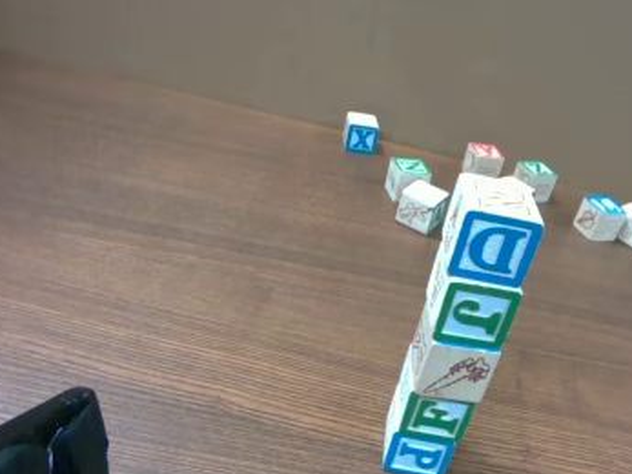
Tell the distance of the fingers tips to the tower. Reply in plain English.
That's about 0.14 meters.

